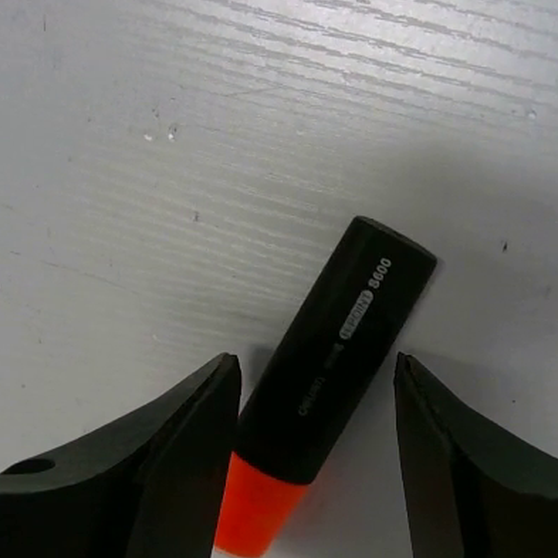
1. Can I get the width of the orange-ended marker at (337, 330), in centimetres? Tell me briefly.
The true width of the orange-ended marker at (337, 330) is 2.7 cm.
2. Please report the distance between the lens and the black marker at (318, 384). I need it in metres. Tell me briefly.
The black marker at (318, 384) appears at a camera distance of 0.148 m.
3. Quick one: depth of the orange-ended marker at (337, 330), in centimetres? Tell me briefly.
The z-distance from the camera to the orange-ended marker at (337, 330) is 14.4 cm.
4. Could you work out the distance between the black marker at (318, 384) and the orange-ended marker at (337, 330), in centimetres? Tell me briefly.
Between the black marker at (318, 384) and the orange-ended marker at (337, 330), the distance is 1.6 cm.
